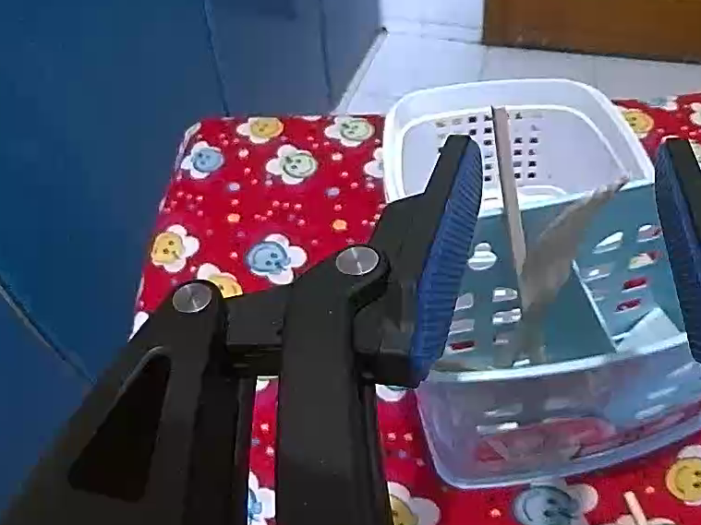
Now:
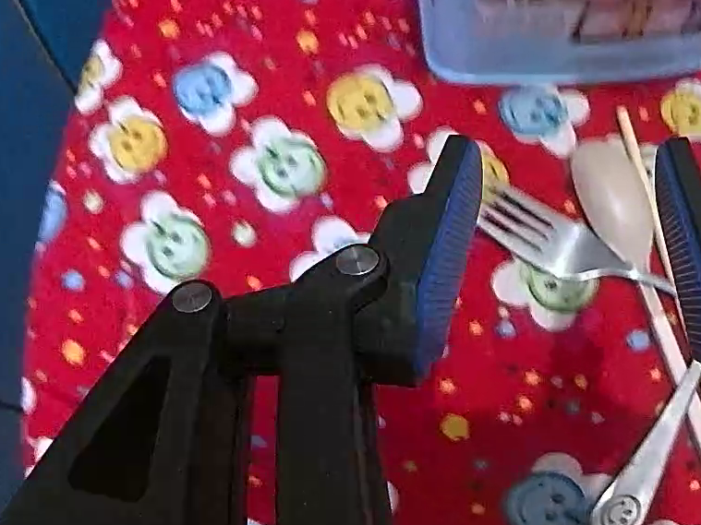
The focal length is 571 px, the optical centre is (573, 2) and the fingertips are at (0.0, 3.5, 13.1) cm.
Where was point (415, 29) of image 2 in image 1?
[419, 437]
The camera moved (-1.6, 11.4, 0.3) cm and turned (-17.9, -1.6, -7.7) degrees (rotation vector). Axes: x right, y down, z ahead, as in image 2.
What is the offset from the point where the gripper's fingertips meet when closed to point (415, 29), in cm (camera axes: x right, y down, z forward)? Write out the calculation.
Match in image 1: (419, 437)
Lens distortion: too large to triangulate
Estimated depth ≈ 26.1 cm
Right of the camera ≈ -7.4 cm
Down from the camera ≈ 1.3 cm
Offset = (right, down, depth) - fingertips = (-7.4, 1.3, 26.1) - (0.0, 3.5, 13.1) = (-7.4, -2.2, 13.0) cm
Would closing now pinch that exact spot? no
